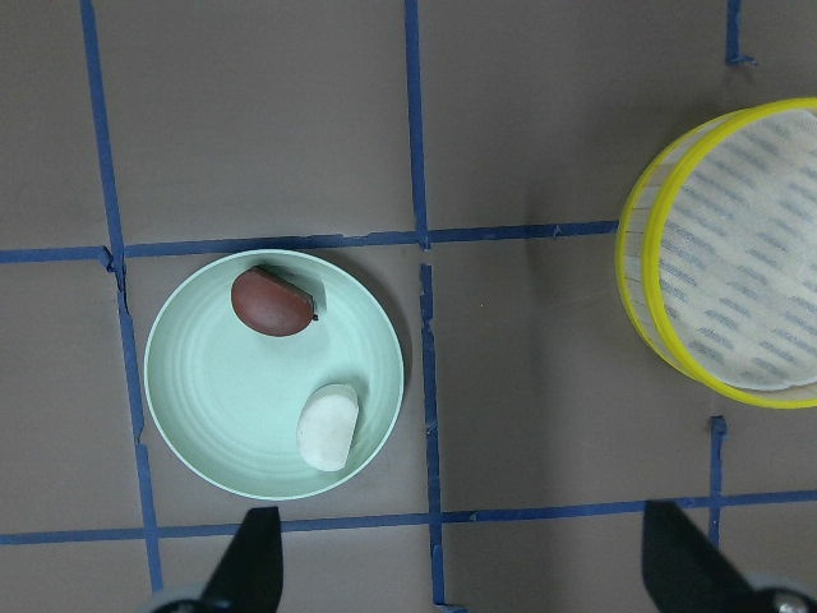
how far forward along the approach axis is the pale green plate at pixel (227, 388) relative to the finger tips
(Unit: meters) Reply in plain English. That'd be 0.320 m.
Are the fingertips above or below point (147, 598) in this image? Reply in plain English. In the image, the fingertips are above point (147, 598).
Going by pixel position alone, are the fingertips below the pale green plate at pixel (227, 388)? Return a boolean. True.
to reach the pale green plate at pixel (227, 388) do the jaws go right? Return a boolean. false
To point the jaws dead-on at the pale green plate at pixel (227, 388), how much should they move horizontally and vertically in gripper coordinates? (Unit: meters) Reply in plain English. Shift 0.166 m to the left and 0.045 m down.
